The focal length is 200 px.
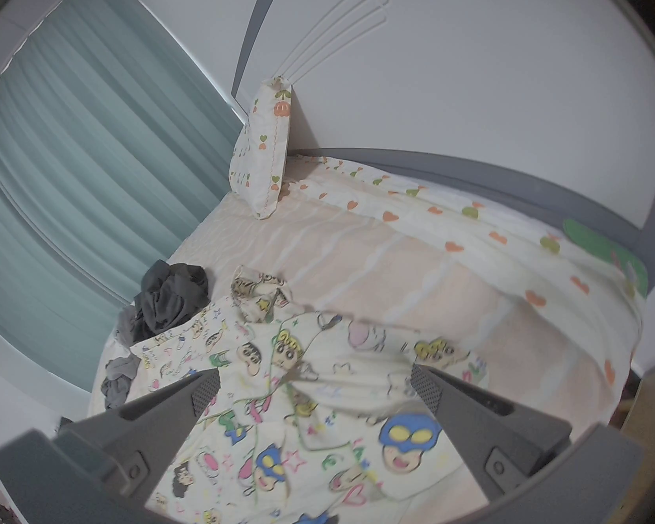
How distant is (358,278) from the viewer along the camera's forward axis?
26.9cm

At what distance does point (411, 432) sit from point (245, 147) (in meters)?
0.99

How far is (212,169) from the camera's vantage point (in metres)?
1.28

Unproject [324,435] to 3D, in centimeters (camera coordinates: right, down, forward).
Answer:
(0.1, 15.5, 14.7)

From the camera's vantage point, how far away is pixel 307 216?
43.9 centimetres

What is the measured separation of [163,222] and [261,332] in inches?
58.96

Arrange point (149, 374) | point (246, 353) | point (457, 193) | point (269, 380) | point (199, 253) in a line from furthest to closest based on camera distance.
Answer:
point (199, 253) > point (149, 374) > point (457, 193) > point (246, 353) > point (269, 380)

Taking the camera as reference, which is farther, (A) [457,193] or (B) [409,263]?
(A) [457,193]

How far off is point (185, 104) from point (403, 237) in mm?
1648

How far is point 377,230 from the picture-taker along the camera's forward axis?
0.30 metres

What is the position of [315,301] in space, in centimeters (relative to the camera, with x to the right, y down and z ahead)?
(-1.7, 5.5, 27.9)

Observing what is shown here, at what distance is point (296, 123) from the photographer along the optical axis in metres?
0.60

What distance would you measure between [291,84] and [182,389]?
660 mm

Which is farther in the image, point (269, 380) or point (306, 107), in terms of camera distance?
point (306, 107)

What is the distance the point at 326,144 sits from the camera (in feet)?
1.91

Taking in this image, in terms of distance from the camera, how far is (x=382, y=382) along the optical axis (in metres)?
0.16

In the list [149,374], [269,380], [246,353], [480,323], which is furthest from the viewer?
[149,374]

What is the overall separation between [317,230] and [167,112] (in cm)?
151.4

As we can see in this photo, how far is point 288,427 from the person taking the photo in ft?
0.53

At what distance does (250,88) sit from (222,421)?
105.4 centimetres

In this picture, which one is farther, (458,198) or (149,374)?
(149,374)

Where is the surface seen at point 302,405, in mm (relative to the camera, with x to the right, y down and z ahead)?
(-24, 145, 178)

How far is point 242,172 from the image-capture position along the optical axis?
0.69m
